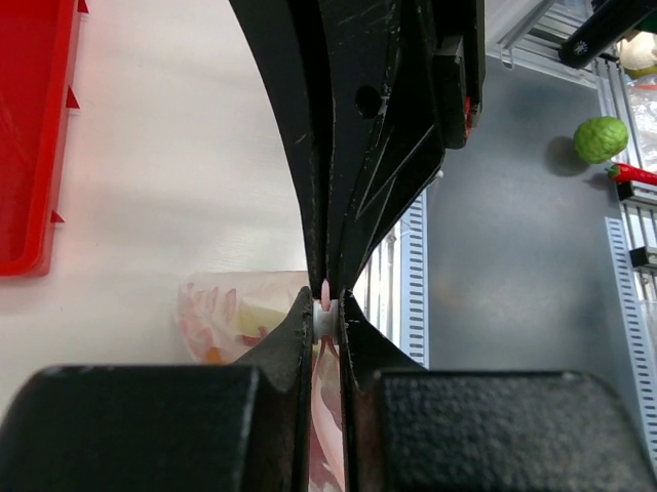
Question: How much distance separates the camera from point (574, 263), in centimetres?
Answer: Approximately 61.8 cm.

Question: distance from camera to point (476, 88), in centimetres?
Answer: About 14.5 cm.

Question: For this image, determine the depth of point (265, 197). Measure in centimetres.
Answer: 50.6 cm, roughly.

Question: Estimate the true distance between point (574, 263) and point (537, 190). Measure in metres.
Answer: Just about 0.129 m.

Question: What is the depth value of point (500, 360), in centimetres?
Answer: It's 52.8 cm away.

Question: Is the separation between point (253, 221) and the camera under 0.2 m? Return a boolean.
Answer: false

